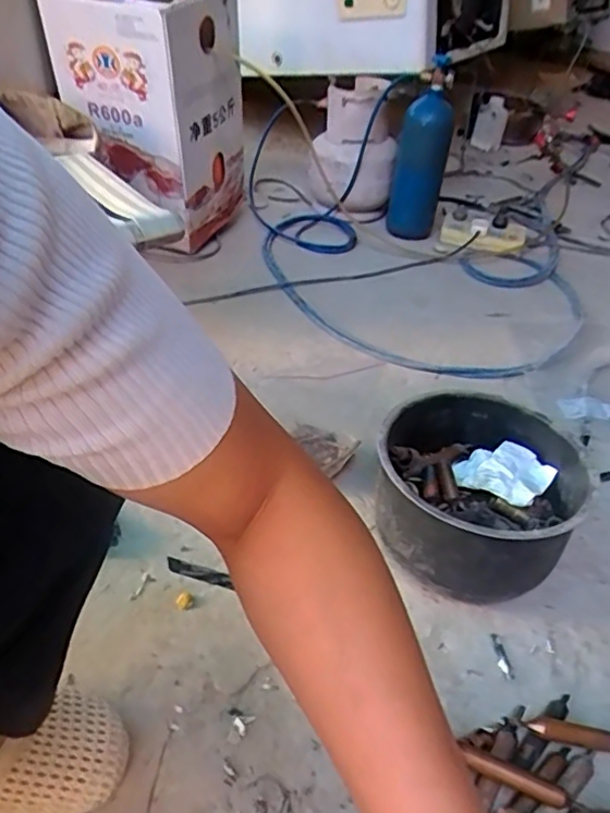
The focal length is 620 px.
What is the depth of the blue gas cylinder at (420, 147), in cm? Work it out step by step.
Opposite edges: (442, 54), (404, 239)
Physical span ≈ 41.8 cm
Span in the image = √((442 - 404)² + (239 - 54)²) = 189 px
Distance = focal length × physical span / span in the image = 620 × 41.8 / 189 = 137.1 cm
